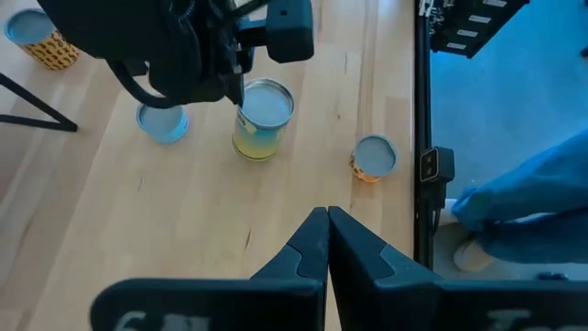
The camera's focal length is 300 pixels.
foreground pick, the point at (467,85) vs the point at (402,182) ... point at (402,182)
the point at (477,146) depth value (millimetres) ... 1415
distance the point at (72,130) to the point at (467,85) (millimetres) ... 1669
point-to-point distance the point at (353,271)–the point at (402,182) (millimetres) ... 415
